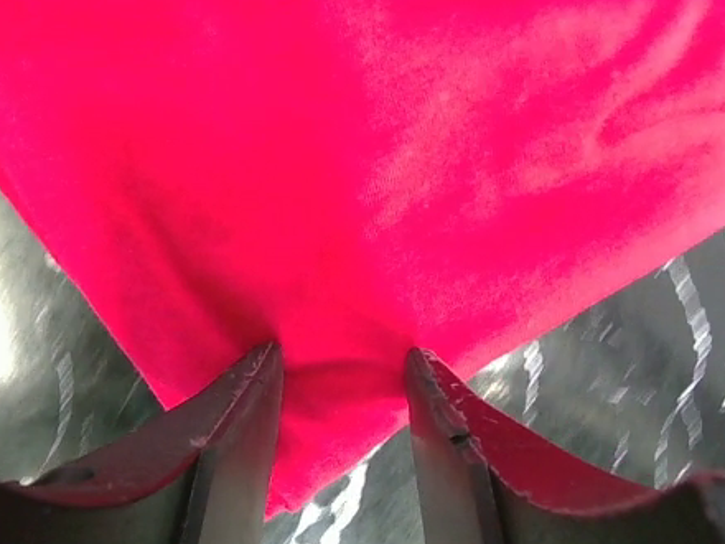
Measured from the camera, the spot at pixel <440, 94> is 139 millimeters away.
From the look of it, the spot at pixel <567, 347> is 181 millimeters from the camera.
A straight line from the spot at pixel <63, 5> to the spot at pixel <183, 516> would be 97 millimeters long.
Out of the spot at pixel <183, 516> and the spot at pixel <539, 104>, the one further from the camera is the spot at pixel <539, 104>.
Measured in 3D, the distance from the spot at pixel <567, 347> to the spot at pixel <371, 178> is 81 millimeters.
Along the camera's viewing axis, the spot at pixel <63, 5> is 118 millimeters out.
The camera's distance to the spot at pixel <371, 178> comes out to 138 millimeters.
